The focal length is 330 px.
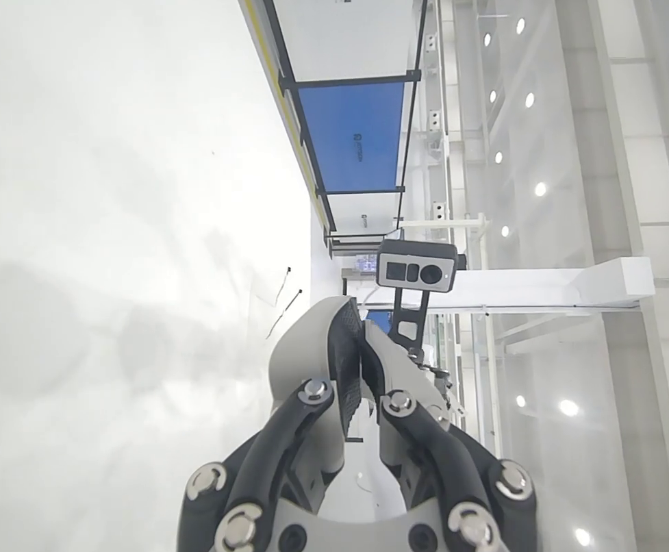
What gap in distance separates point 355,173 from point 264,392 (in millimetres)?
3042

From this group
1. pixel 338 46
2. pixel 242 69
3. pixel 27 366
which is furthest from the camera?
pixel 338 46

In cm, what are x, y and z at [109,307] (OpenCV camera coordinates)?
(-13.5, 2.0, 19.5)

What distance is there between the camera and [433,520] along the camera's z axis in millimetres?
55

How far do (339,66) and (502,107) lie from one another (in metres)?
3.592

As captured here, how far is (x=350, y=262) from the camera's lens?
4.518m

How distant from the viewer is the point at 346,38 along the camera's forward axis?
222.4 cm

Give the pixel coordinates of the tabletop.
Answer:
(96, 179)

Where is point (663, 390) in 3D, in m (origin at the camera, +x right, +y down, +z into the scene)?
(3.196, 1.084, 2.592)

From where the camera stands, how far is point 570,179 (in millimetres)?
3838

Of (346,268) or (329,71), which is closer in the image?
(329,71)

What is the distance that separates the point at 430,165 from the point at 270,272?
5024 millimetres

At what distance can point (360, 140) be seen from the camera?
2.887 metres

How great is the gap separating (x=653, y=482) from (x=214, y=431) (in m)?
4.358

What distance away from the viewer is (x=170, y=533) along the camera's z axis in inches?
8.43

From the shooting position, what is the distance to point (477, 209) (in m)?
5.092

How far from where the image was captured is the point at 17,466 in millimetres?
132

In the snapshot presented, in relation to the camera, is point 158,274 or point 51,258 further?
point 158,274
